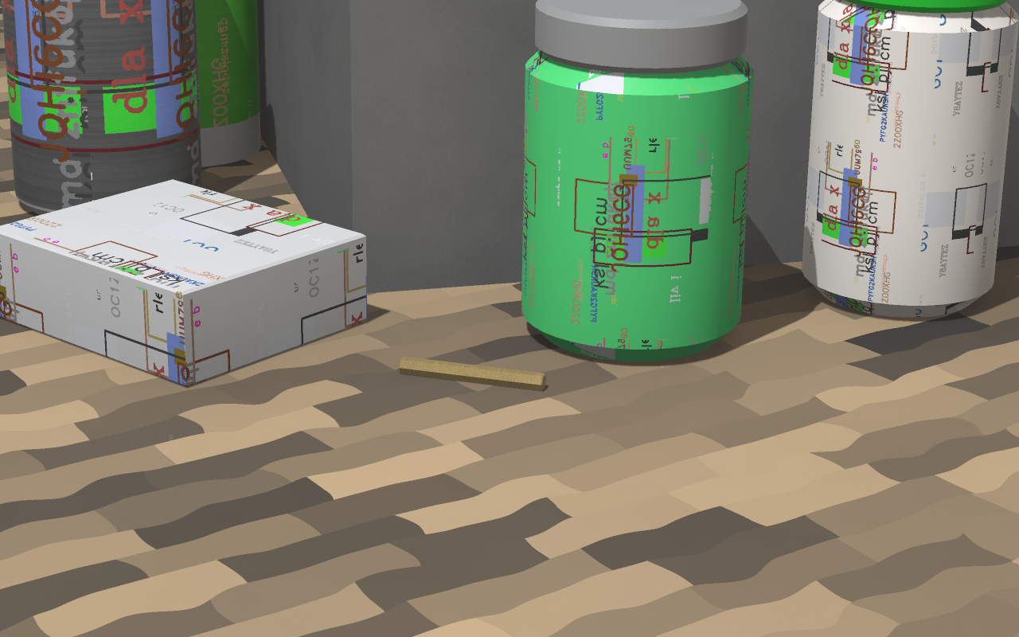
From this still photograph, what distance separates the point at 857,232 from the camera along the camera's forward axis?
64.6cm

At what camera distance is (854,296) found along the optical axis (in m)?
0.653

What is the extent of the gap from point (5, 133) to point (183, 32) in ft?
0.486

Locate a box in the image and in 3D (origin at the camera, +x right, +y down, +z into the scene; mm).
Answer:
(181, 279), at (-92, -11, 593)

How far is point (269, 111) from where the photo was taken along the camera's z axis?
2.686 ft

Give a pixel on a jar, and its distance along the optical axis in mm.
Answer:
(636, 175), 592 mm

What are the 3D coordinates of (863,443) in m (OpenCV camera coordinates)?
(0.094, 0.033, 0.563)

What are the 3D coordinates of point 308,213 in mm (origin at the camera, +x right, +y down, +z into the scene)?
(-71, -37, 745)

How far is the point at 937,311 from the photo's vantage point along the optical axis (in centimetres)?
65.4

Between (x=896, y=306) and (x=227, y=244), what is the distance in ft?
0.668

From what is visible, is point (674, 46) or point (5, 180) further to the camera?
point (5, 180)

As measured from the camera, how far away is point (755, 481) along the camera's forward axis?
0.539 m

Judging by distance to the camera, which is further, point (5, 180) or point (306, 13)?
point (5, 180)

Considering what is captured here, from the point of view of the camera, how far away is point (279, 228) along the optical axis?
25.13 inches

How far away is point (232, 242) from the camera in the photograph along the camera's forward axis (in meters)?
0.625

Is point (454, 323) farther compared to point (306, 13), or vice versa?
point (306, 13)

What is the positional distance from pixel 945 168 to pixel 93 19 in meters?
0.284

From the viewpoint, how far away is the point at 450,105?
656mm

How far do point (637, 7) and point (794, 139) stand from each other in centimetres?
11.3
